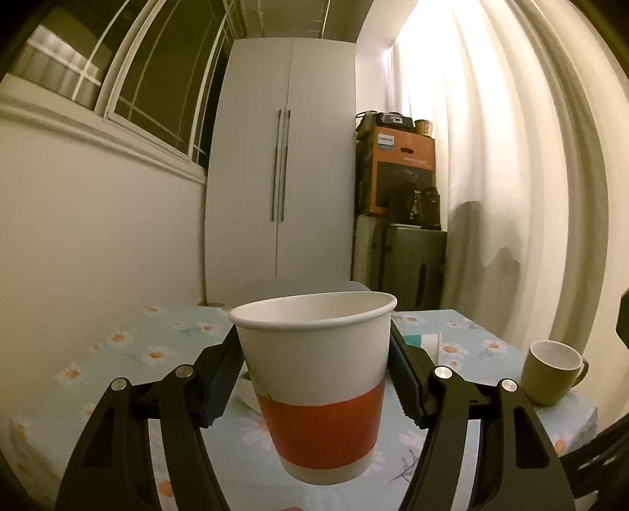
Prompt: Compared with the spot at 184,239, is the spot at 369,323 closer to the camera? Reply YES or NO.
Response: YES

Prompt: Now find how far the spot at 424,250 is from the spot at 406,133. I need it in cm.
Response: 73 centimeters

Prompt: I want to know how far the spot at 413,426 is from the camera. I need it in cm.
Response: 21 centimeters

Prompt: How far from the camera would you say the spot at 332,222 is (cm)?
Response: 160 centimeters

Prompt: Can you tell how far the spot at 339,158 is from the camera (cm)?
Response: 154 centimeters

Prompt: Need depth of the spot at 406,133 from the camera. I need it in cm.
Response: 125 centimeters

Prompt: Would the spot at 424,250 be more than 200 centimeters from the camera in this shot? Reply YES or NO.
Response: NO

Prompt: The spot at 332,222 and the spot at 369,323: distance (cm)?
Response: 156 centimeters

